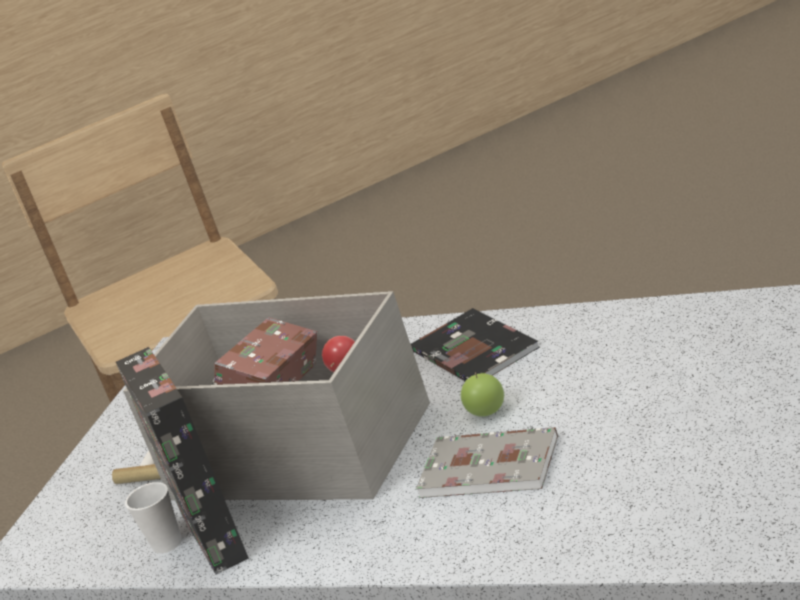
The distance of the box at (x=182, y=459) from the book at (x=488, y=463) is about 0.5 meters.
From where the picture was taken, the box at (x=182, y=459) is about 2.4 meters away.
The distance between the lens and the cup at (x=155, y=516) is 2.5 meters.
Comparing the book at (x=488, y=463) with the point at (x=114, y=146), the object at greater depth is the point at (x=114, y=146).
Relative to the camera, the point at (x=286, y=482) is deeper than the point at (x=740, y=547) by 0.4 meters.
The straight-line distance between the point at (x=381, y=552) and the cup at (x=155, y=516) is 0.4 meters.
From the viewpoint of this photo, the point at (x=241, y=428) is 2.5 meters away.
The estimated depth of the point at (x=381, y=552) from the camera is 2.4 meters.
